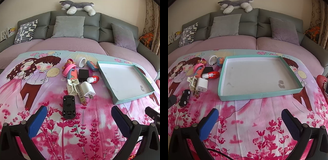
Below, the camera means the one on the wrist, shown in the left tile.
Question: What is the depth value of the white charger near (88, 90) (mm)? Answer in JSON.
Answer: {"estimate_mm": 224}

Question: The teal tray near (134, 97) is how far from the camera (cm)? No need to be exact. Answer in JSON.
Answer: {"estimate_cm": 22}

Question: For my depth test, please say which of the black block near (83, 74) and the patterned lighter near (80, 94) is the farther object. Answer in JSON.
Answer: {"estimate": "black block"}

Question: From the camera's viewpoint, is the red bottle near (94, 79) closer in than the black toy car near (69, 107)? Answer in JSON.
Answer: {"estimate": false}

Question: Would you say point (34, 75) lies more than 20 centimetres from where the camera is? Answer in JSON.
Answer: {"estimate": true}

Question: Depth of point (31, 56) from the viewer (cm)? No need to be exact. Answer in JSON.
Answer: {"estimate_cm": 41}

